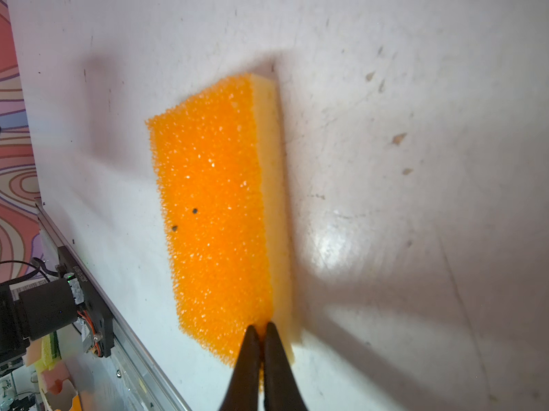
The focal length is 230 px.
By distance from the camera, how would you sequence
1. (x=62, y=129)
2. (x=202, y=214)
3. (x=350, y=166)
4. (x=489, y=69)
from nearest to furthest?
(x=489, y=69) → (x=350, y=166) → (x=202, y=214) → (x=62, y=129)

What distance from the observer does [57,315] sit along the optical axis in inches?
11.16

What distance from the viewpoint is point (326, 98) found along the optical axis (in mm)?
82

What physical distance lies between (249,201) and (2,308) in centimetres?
36.3

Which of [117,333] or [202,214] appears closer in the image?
[202,214]

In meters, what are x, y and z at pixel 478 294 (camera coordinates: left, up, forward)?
(-0.057, -0.023, 0.069)

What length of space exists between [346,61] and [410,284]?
0.071 metres

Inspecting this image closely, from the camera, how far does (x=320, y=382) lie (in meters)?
0.106

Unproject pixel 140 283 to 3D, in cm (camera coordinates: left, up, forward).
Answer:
(12.5, -6.8, 20.6)

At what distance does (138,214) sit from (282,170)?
14.7 centimetres

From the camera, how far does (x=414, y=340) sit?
0.265 ft

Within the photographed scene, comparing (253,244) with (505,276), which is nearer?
(505,276)

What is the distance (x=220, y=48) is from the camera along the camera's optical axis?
10.5 centimetres

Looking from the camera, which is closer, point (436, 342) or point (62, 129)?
point (436, 342)

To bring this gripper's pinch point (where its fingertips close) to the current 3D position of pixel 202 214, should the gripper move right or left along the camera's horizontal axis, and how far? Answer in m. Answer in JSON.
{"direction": "left", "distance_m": 0.025}

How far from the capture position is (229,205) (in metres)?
0.093

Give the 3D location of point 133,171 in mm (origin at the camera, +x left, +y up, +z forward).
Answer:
(113, 25, 175)

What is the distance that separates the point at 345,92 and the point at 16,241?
0.725 metres

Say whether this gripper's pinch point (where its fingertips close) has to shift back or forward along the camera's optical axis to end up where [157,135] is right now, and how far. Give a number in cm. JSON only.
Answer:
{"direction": "forward", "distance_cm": 2.0}

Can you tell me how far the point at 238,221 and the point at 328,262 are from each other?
0.039 m

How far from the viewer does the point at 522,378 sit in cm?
6.7

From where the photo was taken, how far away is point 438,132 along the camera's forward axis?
6.7 centimetres

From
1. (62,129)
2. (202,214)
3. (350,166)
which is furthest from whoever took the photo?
(62,129)

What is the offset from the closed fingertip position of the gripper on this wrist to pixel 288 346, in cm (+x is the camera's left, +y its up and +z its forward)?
(-1.4, -1.0, 1.1)

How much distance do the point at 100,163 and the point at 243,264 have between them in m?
0.209

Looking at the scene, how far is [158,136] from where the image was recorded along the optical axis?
113mm

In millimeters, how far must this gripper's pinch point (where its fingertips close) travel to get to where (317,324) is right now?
28
